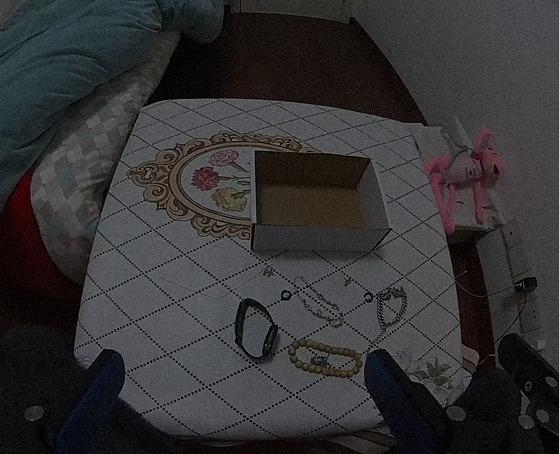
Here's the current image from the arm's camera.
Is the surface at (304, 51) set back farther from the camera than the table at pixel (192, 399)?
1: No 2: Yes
2
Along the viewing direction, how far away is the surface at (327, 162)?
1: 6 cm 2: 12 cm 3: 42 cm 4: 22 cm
3
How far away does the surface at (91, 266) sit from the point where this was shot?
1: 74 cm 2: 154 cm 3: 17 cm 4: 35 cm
4
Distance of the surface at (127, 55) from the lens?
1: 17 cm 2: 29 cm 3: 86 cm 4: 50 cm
4
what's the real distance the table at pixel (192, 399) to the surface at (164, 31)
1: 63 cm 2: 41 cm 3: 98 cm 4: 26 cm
3
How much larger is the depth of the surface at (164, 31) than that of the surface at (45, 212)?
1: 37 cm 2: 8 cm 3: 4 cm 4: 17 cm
1
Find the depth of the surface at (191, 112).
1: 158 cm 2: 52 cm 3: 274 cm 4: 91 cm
2
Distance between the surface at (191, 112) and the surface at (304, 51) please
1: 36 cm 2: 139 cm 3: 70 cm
2
